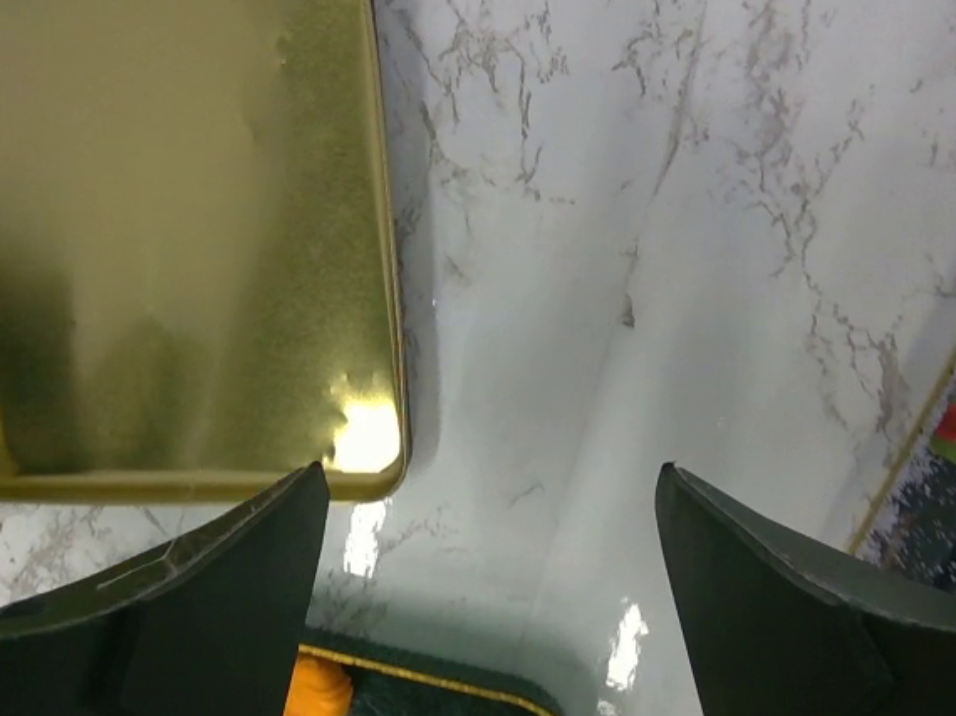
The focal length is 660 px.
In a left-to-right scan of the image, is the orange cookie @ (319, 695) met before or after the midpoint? before
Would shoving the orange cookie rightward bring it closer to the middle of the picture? yes
